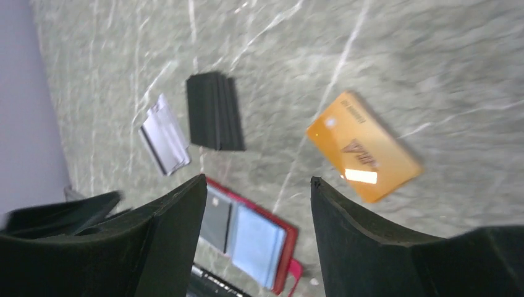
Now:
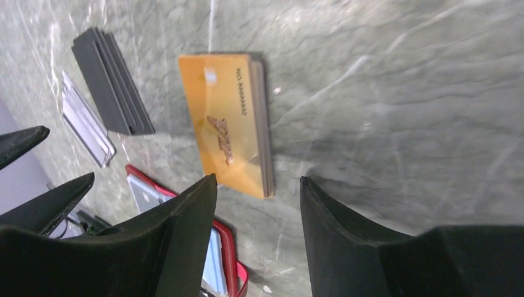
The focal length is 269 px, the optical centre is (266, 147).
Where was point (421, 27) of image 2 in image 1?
[461, 114]
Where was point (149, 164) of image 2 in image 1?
[226, 174]
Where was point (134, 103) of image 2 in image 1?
[234, 127]
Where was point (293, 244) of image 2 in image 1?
hidden
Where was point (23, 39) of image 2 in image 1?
[126, 64]
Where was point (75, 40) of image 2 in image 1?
[192, 76]
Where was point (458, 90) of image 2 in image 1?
[477, 146]
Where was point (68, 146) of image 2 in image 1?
[125, 154]
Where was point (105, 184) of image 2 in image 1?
[157, 190]
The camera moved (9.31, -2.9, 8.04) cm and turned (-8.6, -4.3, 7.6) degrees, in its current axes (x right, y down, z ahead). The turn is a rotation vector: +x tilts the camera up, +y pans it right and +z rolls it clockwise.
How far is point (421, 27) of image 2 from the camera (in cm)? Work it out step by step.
Same point in image 1: (461, 114)
Lens distortion: small
Corrected for the turn = (461, 114) rotated by (8.6, 4.3, -7.6) degrees = (493, 39)
Shift in x = 493 − 421 = 72 px
Pixels from centre = 493 − 266 = 227 px
Depth = (focal length × move right − pixels from centre × move ahead) / shift = (269 × 9.31 − 227 × 8.04) / 72 = (2504.39 − 1825.08) / 72 = 679.31 / 72 = 9.4 cm
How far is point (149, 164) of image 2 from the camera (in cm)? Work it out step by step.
Same point in image 1: (226, 174)
Lens distortion: small
Corrected for the turn = (226, 174) rotated by (8.6, 4.3, -7.6) degrees = (248, 137)
Shift in x = 248 − 149 = 99 px
Pixels from centre = 248 − 266 = -18 px
Depth = (focal length × move right − pixels from centre × move ahead) / shift = (269 × 9.31 − (-18) × 8.04) / 99 = (2504.39 − (-144.72)) / 99 = 2649.11 / 99 = 26.8 cm
